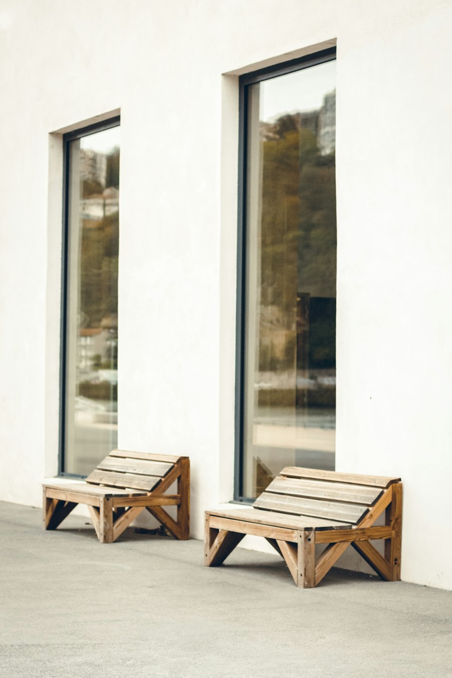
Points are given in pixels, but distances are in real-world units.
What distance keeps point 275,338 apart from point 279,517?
2.59m

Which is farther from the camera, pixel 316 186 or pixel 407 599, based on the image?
pixel 316 186

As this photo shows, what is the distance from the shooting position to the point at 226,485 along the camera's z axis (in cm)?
1278

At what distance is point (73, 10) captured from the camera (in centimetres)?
1605

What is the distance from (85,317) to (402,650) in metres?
9.45

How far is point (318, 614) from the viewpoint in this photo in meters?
8.62

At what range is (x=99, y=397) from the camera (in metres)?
15.9

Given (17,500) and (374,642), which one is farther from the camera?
(17,500)

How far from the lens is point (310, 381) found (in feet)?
39.8

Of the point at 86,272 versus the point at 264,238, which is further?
the point at 86,272

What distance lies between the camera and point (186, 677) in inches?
263

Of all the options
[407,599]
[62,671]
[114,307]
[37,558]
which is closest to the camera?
[62,671]

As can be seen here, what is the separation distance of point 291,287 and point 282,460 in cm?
131

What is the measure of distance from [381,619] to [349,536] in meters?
1.34

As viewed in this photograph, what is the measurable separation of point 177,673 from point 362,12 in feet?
18.4

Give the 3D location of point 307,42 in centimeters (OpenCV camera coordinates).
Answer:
(58, -210, 1170)

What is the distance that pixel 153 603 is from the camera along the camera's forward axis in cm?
904

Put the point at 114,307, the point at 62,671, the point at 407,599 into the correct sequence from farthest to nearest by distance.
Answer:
the point at 114,307 > the point at 407,599 > the point at 62,671

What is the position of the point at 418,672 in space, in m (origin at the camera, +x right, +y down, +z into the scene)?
(0.80, 1.38, 6.84)

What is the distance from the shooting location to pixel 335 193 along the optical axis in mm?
11772

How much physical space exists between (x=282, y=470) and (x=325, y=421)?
0.54 meters

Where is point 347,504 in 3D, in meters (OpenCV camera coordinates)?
(0.75, 1.02, 10.21)

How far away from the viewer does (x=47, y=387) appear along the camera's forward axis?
1665 centimetres
